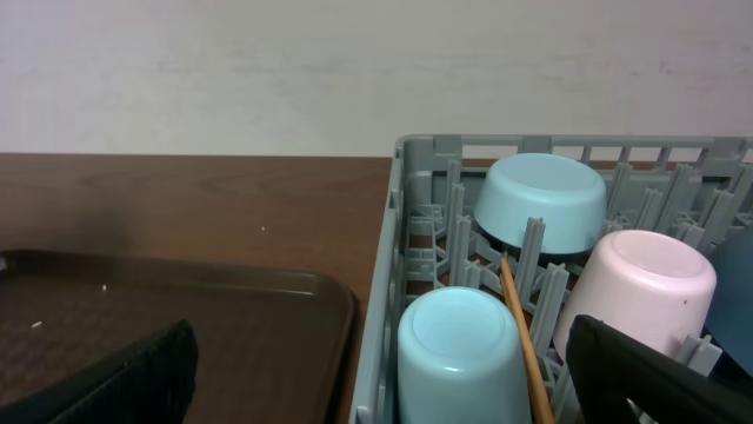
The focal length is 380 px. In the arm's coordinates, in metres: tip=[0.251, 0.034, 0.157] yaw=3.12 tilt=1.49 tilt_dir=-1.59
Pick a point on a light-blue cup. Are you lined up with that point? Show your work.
Light-blue cup: pixel (458, 342)
Where the gripper would land, going straight down: below the image
Offset right in the image: about 0.034 m
Offset up in the image: about 0.053 m
Image right, in the arm's axes = (cos(yaw), sin(yaw)) = (cos(3.12), sin(3.12)) = (-1.000, 0.022)
Image up, in the arm's axes = (-sin(yaw), cos(yaw)) = (-0.022, -1.000)
Move = offset right * image right + offset up * image up = 0.034 * (-1.000, 0.022) + 0.053 * (-0.022, -1.000) = (-0.035, -0.052) m
Goal = tip + move = (0.251, 0.034) + (-0.035, -0.052) = (0.216, -0.018) m
Length of the move = sqrt((-0.035)^2 + (-0.052)^2) = 0.063 m
Lined up (within 0.02 m)? 0.063 >= 0.02, so no
